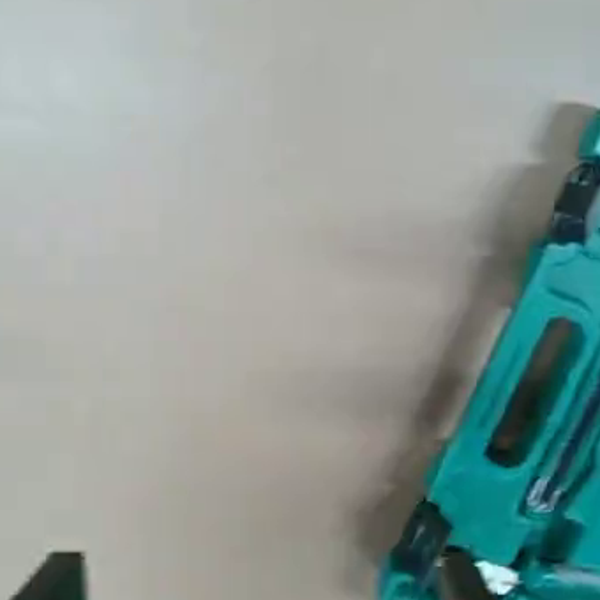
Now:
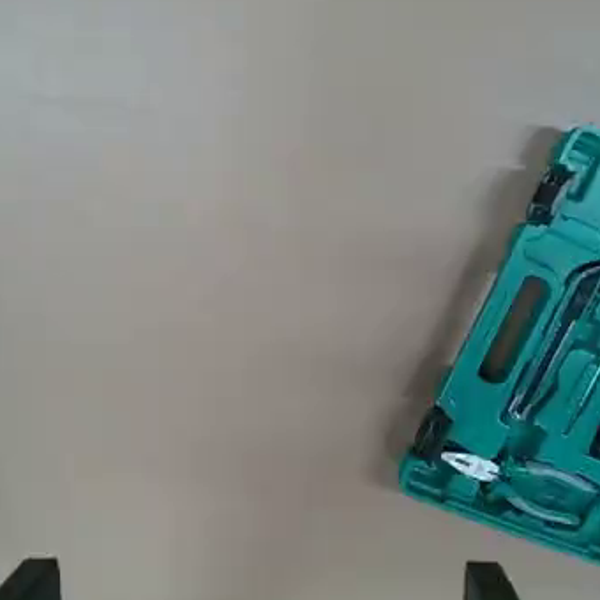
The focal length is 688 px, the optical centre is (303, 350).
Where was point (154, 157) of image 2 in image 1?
[11, 164]
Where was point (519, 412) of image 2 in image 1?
[544, 500]
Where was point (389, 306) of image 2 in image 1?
[358, 361]
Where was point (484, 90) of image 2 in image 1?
[483, 52]
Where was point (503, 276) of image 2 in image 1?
[518, 317]
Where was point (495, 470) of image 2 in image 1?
[512, 579]
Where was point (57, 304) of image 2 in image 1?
out of view
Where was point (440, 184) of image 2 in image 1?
[424, 189]
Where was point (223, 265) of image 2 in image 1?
[121, 313]
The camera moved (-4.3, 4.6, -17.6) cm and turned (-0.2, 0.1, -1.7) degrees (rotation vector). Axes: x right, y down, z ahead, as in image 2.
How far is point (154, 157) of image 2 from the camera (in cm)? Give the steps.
Match in image 1: (11, 164)
Lens distortion: small
Corrected for the turn = (11, 164) rotated by (0.2, -0.1, 1.7) degrees = (15, 153)
Parallax in x = 15 − 154 = -139 px
Pixels from centre = 15 − 303 = -288 px
Depth = (focal length × move right − pixels from centre × move ahead) ÷ parallax = (688 × (-4.3) − (-288) × (-17.6)) ÷ (-139) = (-2958.4 − 5068.8) ÷ (-139) = -8027.2 ÷ (-139) = 57.7 cm
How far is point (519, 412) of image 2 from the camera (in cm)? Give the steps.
Match in image 1: (544, 500)
Lens distortion: small
Corrected for the turn = (544, 500) rotated by (0.2, -0.1, 1.7) degrees = (538, 504)
Parallax in y = 504 − 412 = 92 px
Pixels from centre = 504 − 350 = 154 px
Depth = (focal length × move down − pixels from centre × move ahead) ÷ parallax = (688 × 4.6 − 154 × (-17.6)) ÷ 92 = (3164.8 − (-2710.4)) ÷ 92 = 5875.2 ÷ 92 = 63.9 cm
